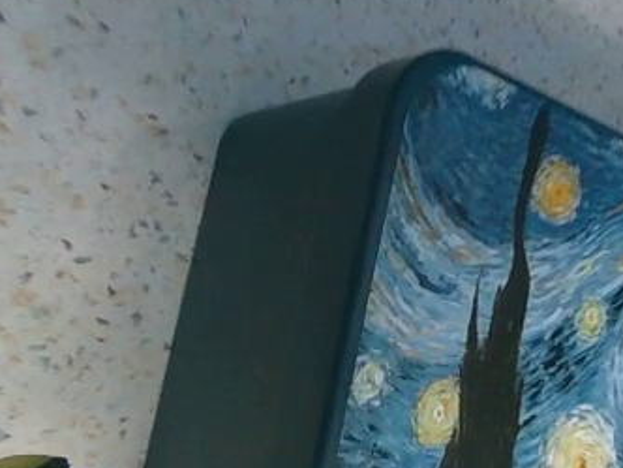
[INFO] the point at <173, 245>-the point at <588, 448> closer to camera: The point at <588, 448>.
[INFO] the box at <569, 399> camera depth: 14cm.
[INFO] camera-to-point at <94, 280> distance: 17cm.
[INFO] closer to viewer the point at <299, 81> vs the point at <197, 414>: The point at <197, 414>.
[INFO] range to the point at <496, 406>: 13cm.
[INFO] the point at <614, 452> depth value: 14cm.
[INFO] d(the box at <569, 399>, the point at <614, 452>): 2cm.
